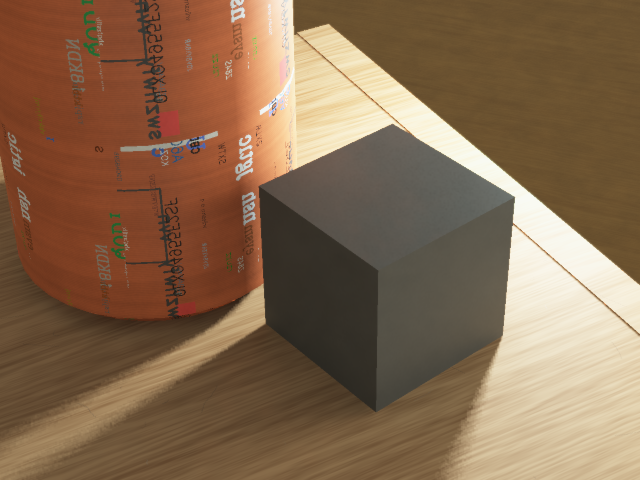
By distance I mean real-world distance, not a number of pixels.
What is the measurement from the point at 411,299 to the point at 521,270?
7.5 cm

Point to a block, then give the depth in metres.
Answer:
(385, 262), 0.342 metres

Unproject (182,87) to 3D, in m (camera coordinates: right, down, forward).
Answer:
(-0.036, -0.040, 0.350)

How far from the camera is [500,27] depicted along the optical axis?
12.094 feet

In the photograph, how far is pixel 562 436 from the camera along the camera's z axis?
36.1 cm

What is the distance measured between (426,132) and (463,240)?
130 mm

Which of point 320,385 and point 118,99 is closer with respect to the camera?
point 118,99

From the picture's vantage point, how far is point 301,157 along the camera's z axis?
1.546ft

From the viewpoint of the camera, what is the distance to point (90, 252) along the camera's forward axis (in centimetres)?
38.1

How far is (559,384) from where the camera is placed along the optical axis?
377 mm

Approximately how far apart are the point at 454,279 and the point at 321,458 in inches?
2.35

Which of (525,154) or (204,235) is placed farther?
(525,154)

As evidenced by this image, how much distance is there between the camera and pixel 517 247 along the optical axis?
0.428 m

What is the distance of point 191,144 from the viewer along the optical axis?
36.1 centimetres

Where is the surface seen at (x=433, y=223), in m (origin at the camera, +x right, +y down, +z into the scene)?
(0.030, -0.004, 0.355)

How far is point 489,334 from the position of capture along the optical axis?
0.389m

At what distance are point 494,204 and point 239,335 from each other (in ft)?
0.285

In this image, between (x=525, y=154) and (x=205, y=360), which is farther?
(x=525, y=154)
